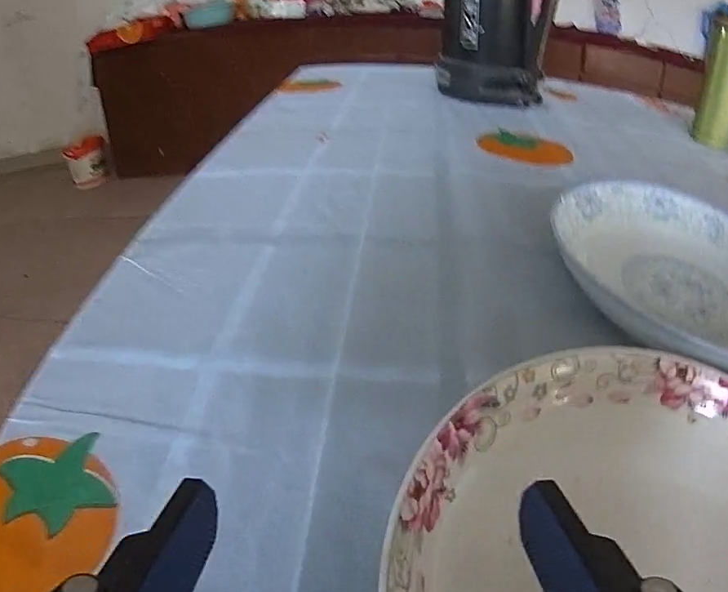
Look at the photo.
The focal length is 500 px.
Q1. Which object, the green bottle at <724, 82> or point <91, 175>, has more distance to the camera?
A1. point <91, 175>

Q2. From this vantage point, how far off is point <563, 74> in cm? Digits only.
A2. 199.6

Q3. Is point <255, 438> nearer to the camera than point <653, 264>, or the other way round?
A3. point <255, 438>

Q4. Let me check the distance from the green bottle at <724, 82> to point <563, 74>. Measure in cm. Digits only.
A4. 175.9

